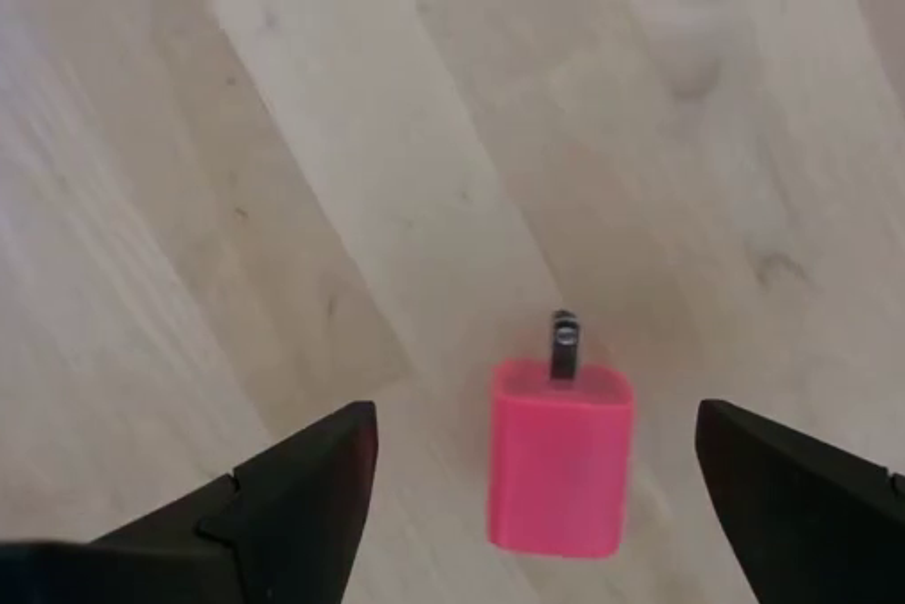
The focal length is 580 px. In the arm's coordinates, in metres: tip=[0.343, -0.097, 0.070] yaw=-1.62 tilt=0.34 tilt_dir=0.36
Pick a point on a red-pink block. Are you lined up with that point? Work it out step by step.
Red-pink block: pixel (561, 458)
Where the gripper would land: (538, 403)
Offset right in the image: about 0.006 m
Offset up in the image: about -0.013 m
Image right, in the arm's axes = (cos(yaw), sin(yaw)) = (cos(-1.62), sin(-1.62)) = (-0.049, -0.999)
Image up, in the arm's axes = (-sin(yaw), cos(yaw)) = (0.999, -0.049)
Move = offset right * image right + offset up * image up = 0.006 * (-0.049, -0.999) + (-0.013) * (0.999, -0.049) = (-0.013, -0.005) m
Goal = tip + move = (0.343, -0.097) + (-0.013, -0.005) = (0.330, -0.102) m
Distance to move = sqrt((-0.013)^2 + (-0.005)^2) = 0.014 m
Lined up (within 0.02 m)? 0.014 < 0.02, so yes
